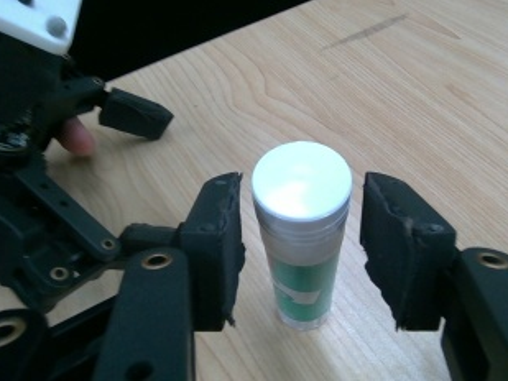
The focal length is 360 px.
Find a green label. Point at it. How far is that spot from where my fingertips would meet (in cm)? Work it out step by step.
Where the fingertips would meet: at (302, 204), depth ≈ 11.2 cm
Green label: at (303, 284), depth ≈ 11.5 cm
Forward = object depth − fingertip depth = 11.5 − 11.2 = 0.3 cm
Right of the fingertips ≈ 0.1 cm
Down from the fingertips ≈ 2.6 cm
Total distance = √(forward² + right² + down²) = √(0.3² + 0.1² + 2.6²) = 2.6 cm
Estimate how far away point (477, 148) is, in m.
0.21
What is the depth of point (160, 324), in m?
0.05
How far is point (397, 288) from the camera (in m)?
0.08
